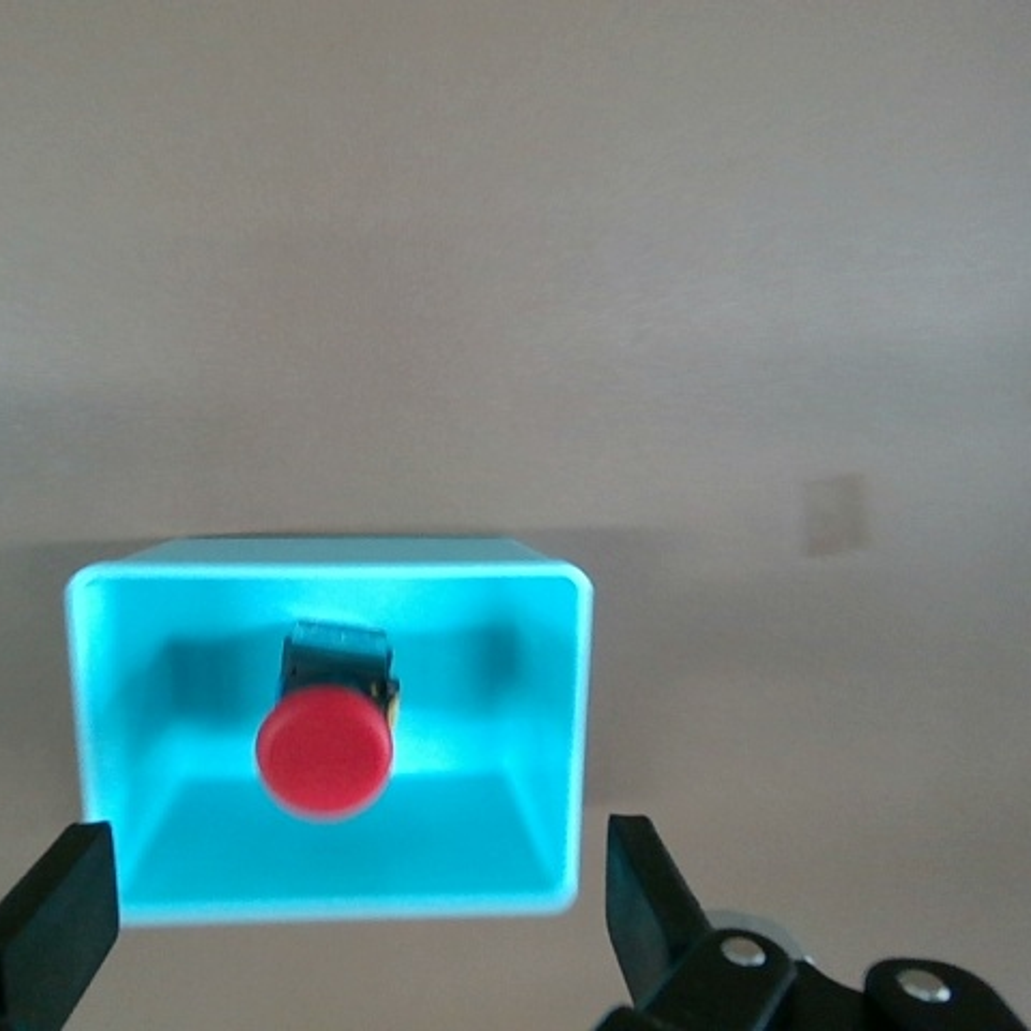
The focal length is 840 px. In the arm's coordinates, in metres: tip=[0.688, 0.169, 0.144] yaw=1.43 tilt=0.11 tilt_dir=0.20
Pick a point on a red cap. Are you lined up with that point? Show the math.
Red cap: pixel (323, 746)
Spot straight below the gripper: (372, 686)
Error right in the image ≈ -0.014 m
Error up in the image ≈ -0.012 m
Image right, in the arm's axes = (cos(yaw), sin(yaw)) = (cos(1.43), sin(1.43)) = (0.140, 0.990)
Image up, in the arm's axes = (-sin(yaw), cos(yaw)) = (-0.990, 0.140)
Move = error right · image right + error up · image up = -0.014 · (0.140, 0.990) + (-0.012) · (-0.990, 0.140) = (0.010, -0.016) m
Target = tip + move = (0.688, 0.169) + (0.010, -0.016) = (0.698, 0.153) m
Distance to move = √(0.010² + (-0.016)²) = 0.019 m
Lined up (within 0.02 m)? 0.019 < 0.02, so yes
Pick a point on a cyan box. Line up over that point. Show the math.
Cyan box: pixel (181, 623)
Spot straight below the gripper: (372, 686)
Error right in the image ≈ -0.072 m
Error up in the image ≈ -0.001 m
Image right, in the arm's axes = (cos(yaw), sin(yaw)) = (cos(1.43), sin(1.43)) = (0.140, 0.990)
Image up, in the arm's axes = (-sin(yaw), cos(yaw)) = (-0.990, 0.140)
Move = error right · image right + error up · image up = -0.072 · (0.140, 0.990) + (-0.001) · (-0.990, 0.140) = (-0.009, -0.071) m
Target = tip + move = (0.688, 0.169) + (-0.009, -0.071) = (0.679, 0.098) m
Distance to move = √((-0.009)² + (-0.071)²) = 0.072 m
Lined up before the move (within 0.02 m)? 0.072 ≥ 0.02, so no
